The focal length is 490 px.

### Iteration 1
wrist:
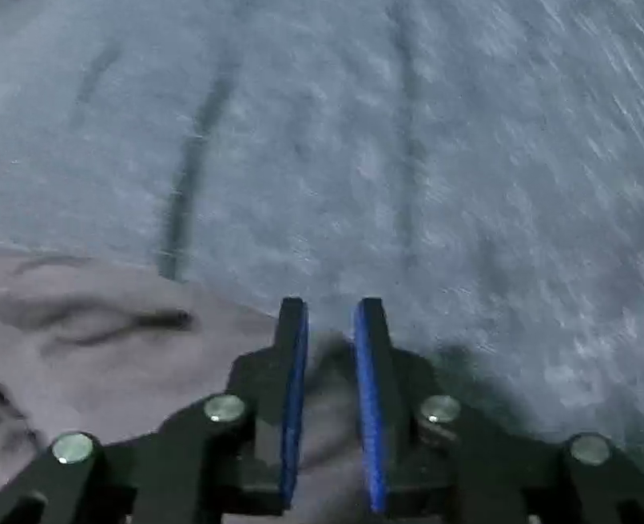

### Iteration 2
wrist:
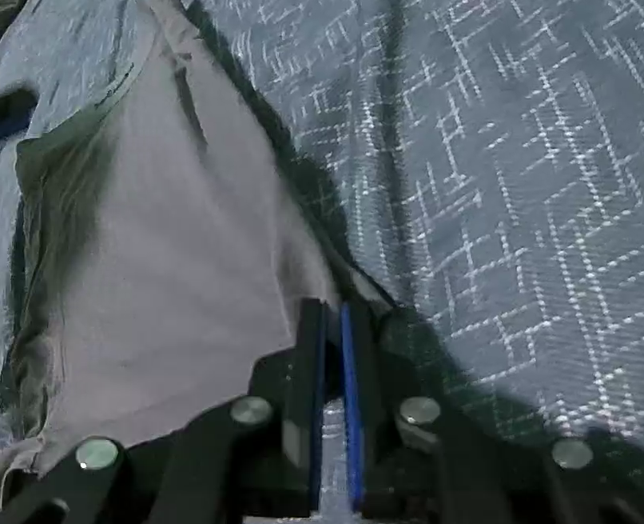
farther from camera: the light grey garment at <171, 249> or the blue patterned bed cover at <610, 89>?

The light grey garment

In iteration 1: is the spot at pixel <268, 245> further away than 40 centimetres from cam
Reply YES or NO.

NO

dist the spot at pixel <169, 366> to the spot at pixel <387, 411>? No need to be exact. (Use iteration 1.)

11 centimetres

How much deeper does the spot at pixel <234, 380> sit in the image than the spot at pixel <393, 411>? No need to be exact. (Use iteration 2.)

7 centimetres

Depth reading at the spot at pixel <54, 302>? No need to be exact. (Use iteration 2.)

24 centimetres

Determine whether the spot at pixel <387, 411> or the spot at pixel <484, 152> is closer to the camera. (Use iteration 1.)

The spot at pixel <387, 411>

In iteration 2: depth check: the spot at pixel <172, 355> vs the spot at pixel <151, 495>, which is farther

The spot at pixel <172, 355>

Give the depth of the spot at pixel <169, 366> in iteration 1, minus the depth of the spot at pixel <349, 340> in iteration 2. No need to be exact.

6 centimetres

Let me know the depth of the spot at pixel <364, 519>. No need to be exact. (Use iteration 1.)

13 centimetres

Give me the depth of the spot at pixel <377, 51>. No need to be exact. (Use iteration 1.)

22 centimetres

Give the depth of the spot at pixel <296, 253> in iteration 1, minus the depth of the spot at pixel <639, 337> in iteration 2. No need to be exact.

11 centimetres

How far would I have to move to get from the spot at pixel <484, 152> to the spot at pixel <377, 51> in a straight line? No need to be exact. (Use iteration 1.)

8 centimetres

